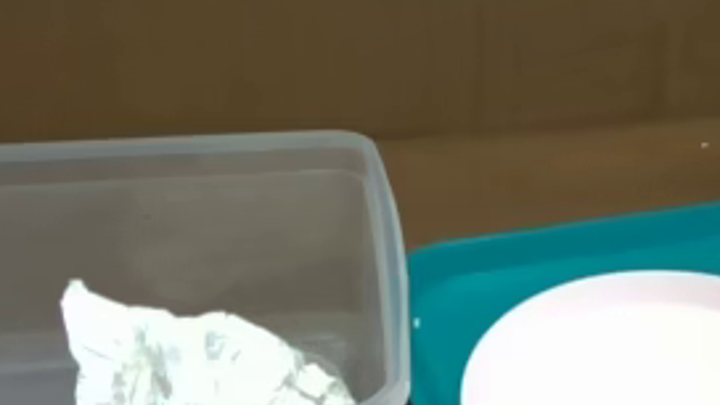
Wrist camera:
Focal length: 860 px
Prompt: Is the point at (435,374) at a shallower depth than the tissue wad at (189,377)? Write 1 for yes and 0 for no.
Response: 0

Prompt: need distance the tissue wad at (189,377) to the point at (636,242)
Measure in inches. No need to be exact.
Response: 10 inches

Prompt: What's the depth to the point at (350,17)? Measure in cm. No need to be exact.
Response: 59 centimetres

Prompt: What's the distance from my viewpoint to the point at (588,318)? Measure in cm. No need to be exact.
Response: 39 centimetres

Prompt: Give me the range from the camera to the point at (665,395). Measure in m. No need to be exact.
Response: 0.35 metres

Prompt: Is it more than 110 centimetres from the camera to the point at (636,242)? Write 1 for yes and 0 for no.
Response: 0

